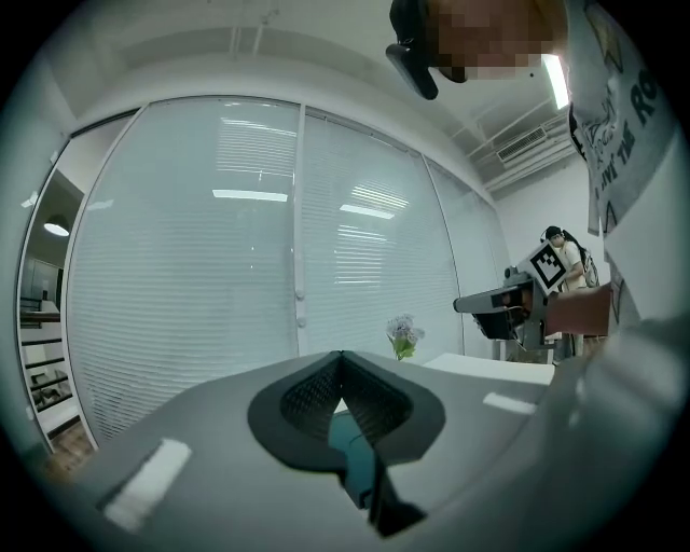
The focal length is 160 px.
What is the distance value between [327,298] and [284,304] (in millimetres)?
169

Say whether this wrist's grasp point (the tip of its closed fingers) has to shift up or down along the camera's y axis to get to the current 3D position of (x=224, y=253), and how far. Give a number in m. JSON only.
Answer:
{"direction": "up", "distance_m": 0.126}

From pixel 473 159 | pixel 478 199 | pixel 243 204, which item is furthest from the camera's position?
pixel 473 159

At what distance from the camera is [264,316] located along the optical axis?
0.530 metres

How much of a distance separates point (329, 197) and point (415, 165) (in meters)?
0.986

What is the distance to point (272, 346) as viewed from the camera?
20.41 inches

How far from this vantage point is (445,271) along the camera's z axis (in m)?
1.004

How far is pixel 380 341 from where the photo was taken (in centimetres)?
69.6

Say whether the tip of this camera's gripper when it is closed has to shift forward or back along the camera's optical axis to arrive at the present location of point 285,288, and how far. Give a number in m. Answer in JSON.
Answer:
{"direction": "forward", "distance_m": 0.468}

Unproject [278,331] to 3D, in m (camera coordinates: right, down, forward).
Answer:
(-0.226, 0.206, 0.539)

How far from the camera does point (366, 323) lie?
0.684 meters

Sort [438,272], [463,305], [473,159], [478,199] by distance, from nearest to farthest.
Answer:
1. [463,305]
2. [438,272]
3. [478,199]
4. [473,159]

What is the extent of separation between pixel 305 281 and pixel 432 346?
2.642ft

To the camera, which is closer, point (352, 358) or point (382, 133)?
point (352, 358)

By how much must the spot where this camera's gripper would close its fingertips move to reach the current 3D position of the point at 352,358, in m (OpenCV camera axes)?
(-0.002, 0.001, -0.012)

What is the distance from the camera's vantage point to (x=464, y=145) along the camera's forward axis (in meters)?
1.990

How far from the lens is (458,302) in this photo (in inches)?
9.19

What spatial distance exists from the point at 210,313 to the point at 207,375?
219 mm

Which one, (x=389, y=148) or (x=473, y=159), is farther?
(x=473, y=159)

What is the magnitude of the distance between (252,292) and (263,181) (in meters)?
0.482

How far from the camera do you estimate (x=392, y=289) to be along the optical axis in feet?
2.556

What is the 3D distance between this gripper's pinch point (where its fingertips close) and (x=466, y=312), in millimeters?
221

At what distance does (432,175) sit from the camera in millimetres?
1249

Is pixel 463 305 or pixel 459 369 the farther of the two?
pixel 459 369

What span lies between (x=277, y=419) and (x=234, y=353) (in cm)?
58.5

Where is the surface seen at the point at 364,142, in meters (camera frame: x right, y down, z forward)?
(0.162, -0.928, 0.956)

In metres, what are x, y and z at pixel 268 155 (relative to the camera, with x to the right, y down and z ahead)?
(-0.355, -0.577, 0.648)
